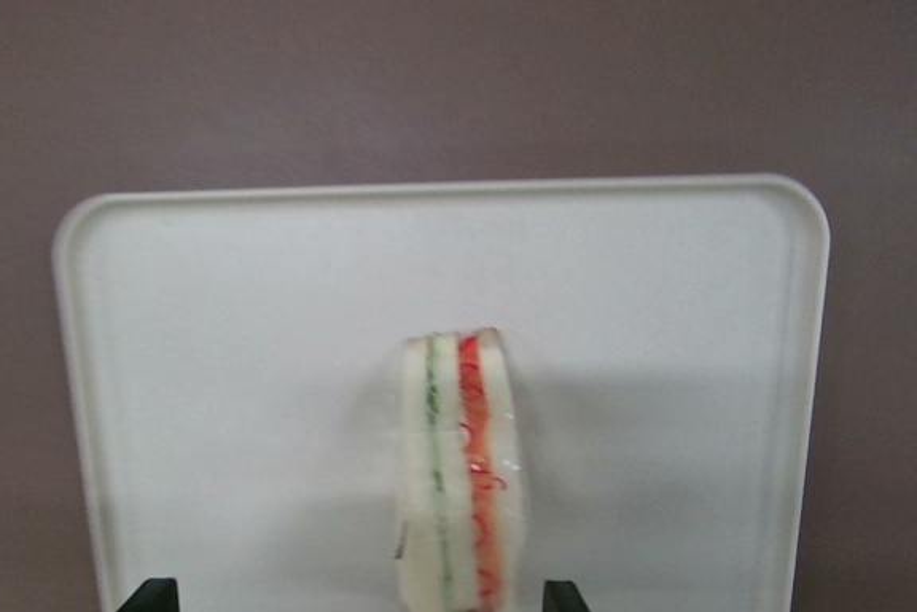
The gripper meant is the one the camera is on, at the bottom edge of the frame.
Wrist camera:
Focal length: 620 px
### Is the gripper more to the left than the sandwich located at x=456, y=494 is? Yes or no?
Yes.

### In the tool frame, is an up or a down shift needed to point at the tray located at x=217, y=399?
You'd move up.

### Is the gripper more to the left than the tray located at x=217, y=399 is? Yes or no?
No.

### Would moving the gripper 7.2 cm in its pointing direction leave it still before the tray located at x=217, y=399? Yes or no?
Yes.

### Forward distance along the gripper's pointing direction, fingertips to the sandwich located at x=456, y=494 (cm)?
Something like 8.5 cm.

